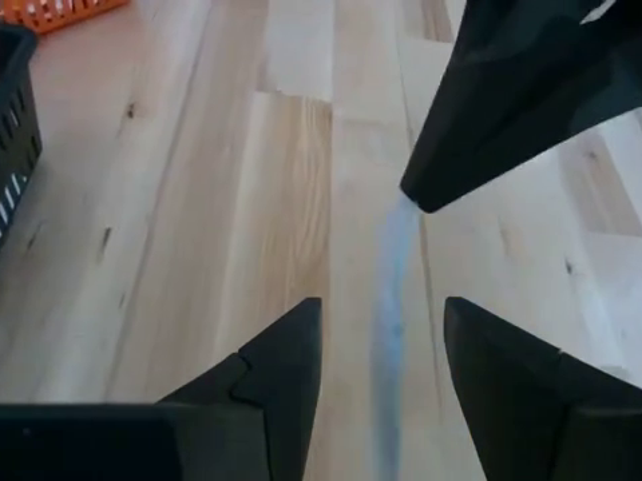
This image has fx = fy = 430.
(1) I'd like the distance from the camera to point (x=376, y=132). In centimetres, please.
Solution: 24.5 centimetres
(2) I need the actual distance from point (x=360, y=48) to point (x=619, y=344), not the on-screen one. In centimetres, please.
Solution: 23.0 centimetres
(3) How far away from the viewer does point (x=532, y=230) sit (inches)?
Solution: 8.8 inches
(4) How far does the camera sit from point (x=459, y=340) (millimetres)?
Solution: 93 millimetres
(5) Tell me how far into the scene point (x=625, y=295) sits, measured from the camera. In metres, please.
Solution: 0.209 metres
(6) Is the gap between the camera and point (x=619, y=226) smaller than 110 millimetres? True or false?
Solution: False
